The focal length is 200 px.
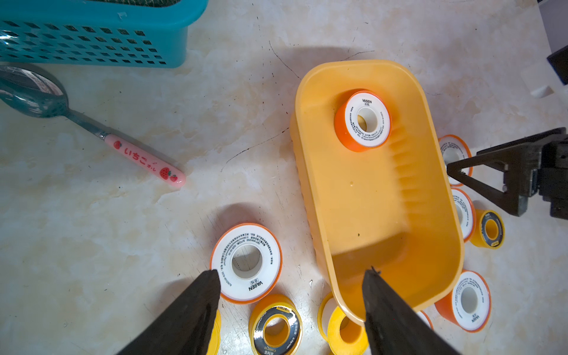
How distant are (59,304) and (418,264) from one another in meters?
0.36

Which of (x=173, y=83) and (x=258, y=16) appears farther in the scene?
(x=258, y=16)

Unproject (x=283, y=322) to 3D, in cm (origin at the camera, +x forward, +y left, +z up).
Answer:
(21.8, 0.2, -15.5)

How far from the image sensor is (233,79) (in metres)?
0.24

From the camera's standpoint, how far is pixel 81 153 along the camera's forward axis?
18.9cm

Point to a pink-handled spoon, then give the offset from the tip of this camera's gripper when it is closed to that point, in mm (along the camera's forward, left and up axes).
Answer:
(93, 129), offset (93, 183, 88)

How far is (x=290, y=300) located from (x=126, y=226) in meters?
0.18

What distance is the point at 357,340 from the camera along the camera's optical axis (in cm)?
21.4

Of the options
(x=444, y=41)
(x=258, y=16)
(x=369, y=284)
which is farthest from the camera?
(x=444, y=41)

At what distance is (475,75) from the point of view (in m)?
0.35

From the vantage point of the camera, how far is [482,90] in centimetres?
34.7

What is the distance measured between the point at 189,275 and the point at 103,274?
2.93 inches

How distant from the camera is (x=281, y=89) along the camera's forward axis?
9.83 inches

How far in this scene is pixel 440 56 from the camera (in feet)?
1.08

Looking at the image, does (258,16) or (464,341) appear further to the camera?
(464,341)

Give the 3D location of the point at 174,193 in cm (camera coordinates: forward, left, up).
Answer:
(20.6, 11.5, -2.1)

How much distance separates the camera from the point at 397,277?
0.23m

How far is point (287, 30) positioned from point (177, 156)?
0.20 meters
